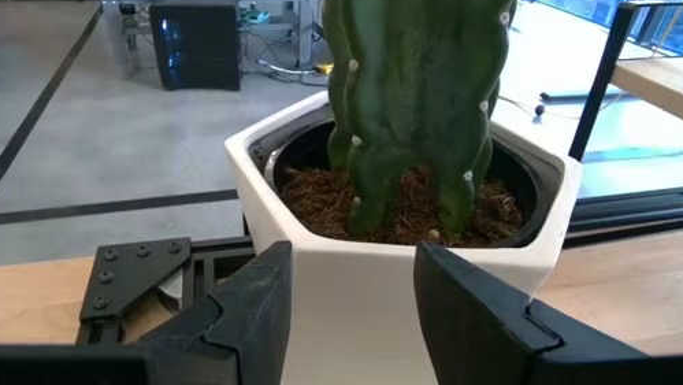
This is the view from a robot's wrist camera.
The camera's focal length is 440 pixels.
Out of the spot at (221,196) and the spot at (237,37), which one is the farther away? the spot at (237,37)
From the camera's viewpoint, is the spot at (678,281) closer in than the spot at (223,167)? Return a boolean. true
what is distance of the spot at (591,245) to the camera approximately 38 cm
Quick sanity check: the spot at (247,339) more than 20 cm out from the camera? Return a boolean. false
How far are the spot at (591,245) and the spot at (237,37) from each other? approximately 236 cm
